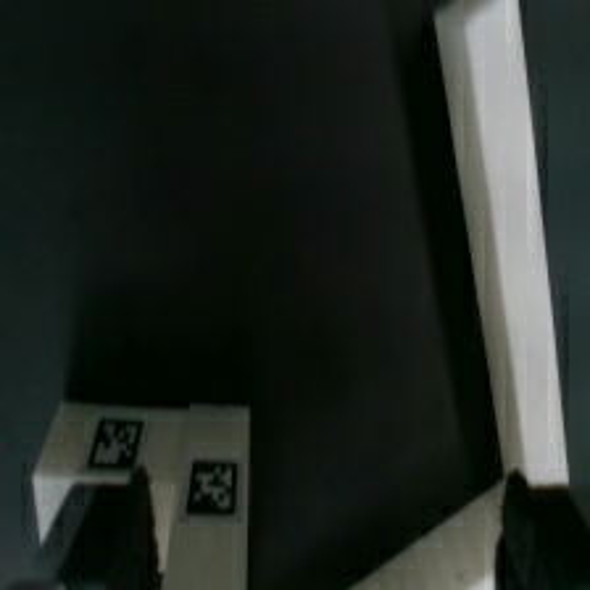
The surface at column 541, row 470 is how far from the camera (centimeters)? 20.9
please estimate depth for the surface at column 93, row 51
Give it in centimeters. 17.2
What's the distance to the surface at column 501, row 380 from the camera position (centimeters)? 21.1
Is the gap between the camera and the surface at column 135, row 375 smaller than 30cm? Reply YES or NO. YES
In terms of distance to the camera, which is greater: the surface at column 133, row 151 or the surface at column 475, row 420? surface at column 475, row 420
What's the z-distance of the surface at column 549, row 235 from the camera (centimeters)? 21.3
